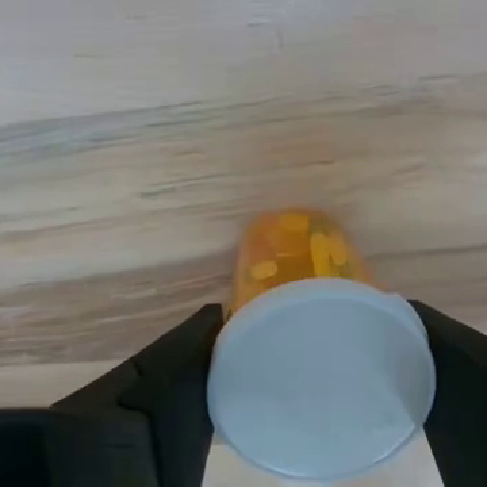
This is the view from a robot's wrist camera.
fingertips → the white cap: 0.030 meters
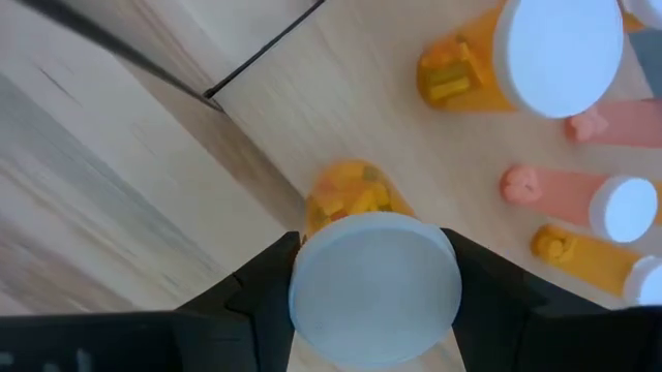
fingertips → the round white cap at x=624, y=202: 0.104 meters
